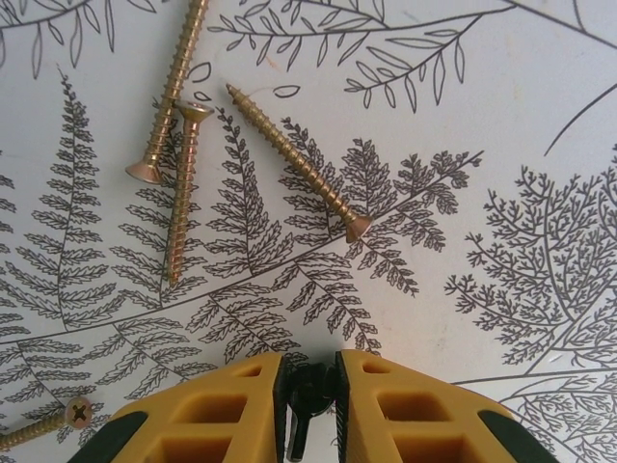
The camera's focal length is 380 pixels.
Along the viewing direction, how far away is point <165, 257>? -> 8.4 centimetres
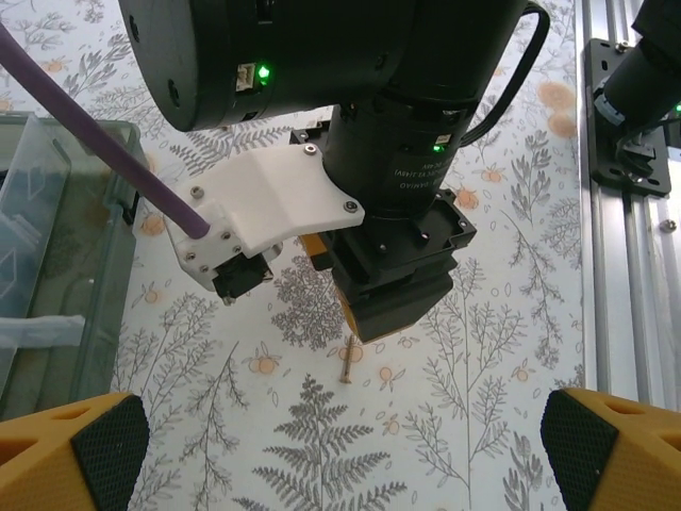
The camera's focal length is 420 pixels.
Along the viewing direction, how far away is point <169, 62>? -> 9.9 centimetres
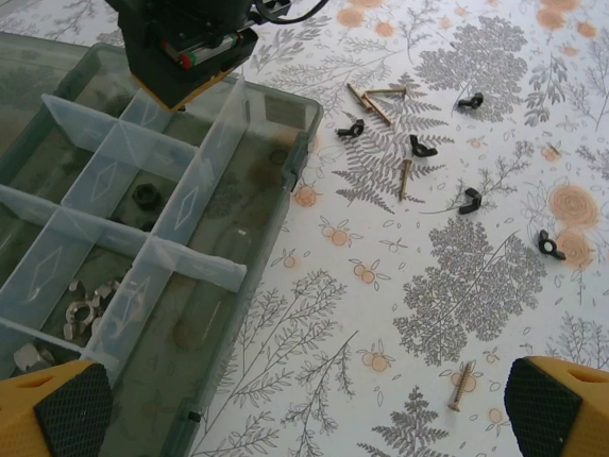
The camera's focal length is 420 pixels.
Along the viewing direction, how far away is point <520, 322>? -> 29.9 centimetres
